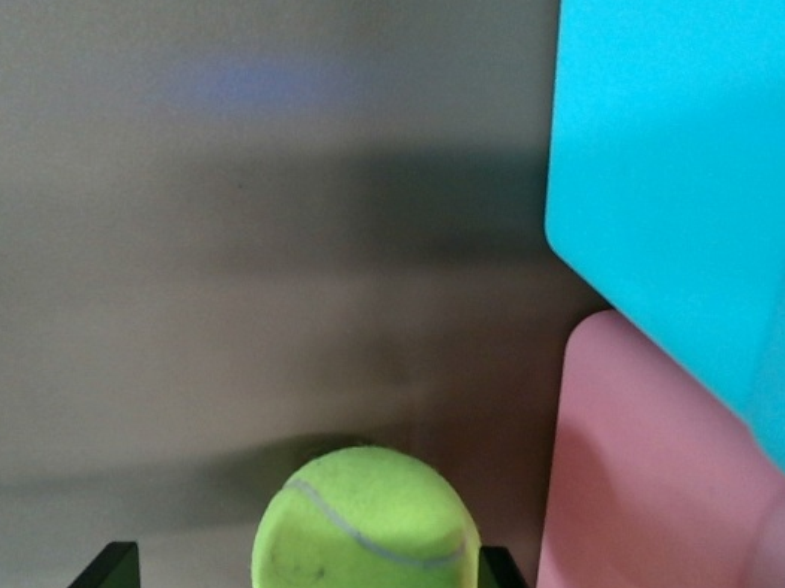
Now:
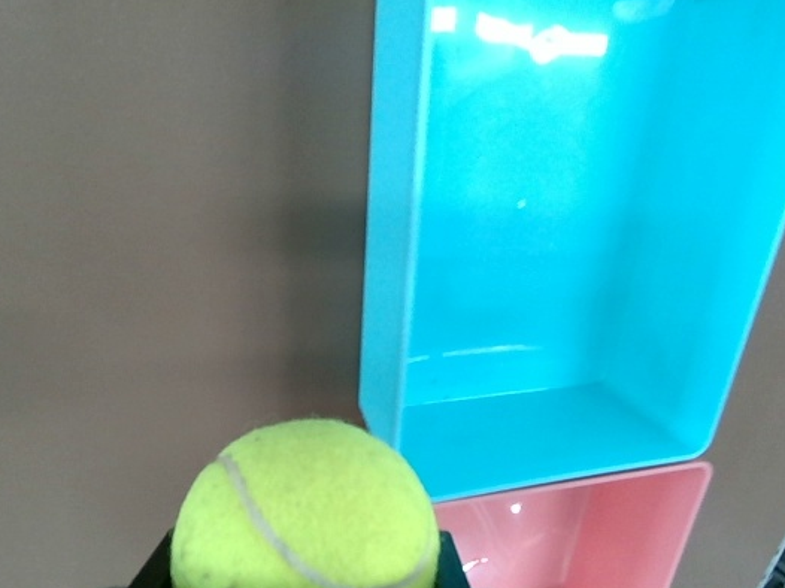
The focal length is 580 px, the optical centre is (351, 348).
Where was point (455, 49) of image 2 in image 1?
out of view
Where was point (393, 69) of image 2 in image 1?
out of view
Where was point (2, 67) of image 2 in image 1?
out of view
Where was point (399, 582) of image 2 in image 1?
moved
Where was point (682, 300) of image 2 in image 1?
out of view
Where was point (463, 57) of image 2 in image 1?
out of view
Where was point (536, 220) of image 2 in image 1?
out of view
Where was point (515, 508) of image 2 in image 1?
out of view
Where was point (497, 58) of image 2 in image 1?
out of view
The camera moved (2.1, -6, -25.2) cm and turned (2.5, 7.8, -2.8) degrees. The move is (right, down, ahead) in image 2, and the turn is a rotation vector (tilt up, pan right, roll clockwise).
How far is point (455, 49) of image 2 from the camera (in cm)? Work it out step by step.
Match in image 1: out of view, so can't triangulate
Estimated depth ≈ 34.3 cm
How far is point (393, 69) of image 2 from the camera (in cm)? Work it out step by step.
Match in image 1: out of view, so can't triangulate
Estimated depth ≈ 29.7 cm
